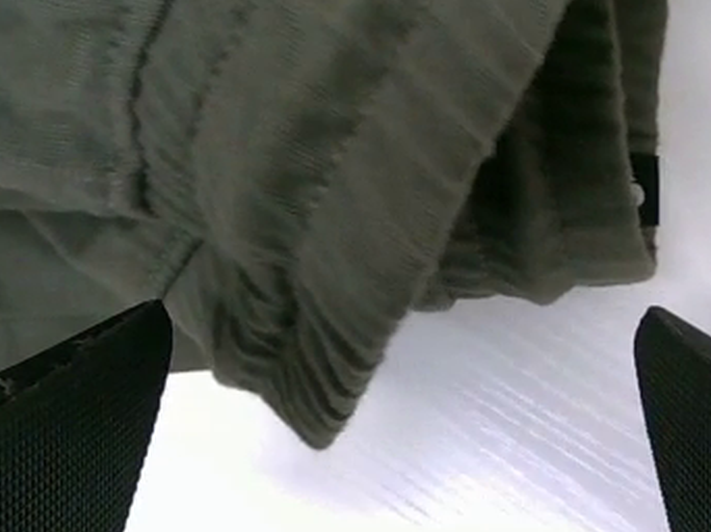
Q1. Give me the range from the camera to the spot at pixel (17, 17). (in meters) Number only.
A1. 0.142

Q2. From where the camera sits, does the spot at pixel (123, 333) lie nearer than the spot at pixel (188, 308)?
A2. Yes.

Q3. Please report the distance between the lens and the waistband @ (549, 131). (in meters) Number only.
A3. 0.164

